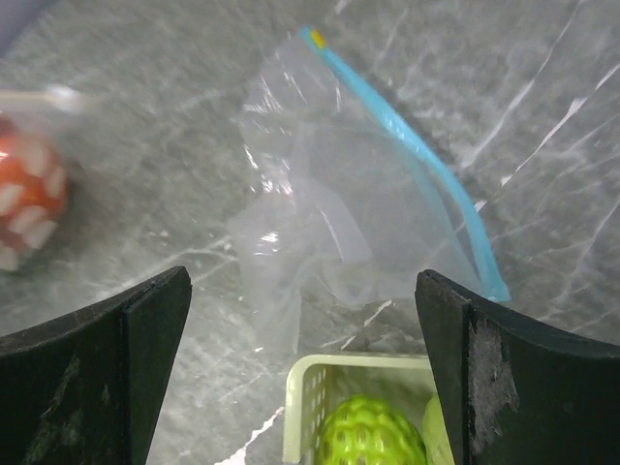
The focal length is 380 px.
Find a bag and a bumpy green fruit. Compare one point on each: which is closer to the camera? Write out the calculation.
Bag: pixel (358, 208), depth ≈ 33.2 cm
Bumpy green fruit: pixel (366, 431), depth ≈ 24.1 cm
Compare the depths: 24.1 < 33.2
Closer: bumpy green fruit
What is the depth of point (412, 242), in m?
0.319
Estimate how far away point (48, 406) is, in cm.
7.1
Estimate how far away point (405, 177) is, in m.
0.329
